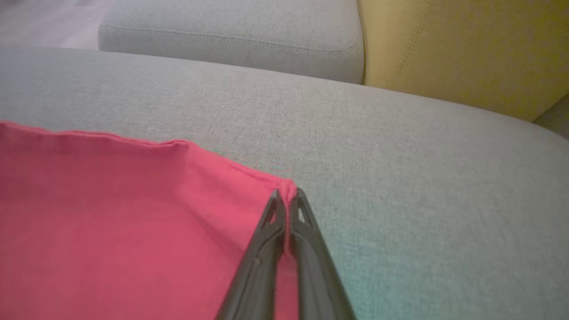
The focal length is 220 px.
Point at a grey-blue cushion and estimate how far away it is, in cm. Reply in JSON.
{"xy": [291, 36], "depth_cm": 39.6}
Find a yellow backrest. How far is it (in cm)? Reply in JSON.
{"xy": [473, 52], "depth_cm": 29.7}
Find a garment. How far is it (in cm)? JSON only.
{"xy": [131, 212], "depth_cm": 14.0}
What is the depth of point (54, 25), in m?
1.11
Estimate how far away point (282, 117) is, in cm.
21.2
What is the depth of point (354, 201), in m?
0.16
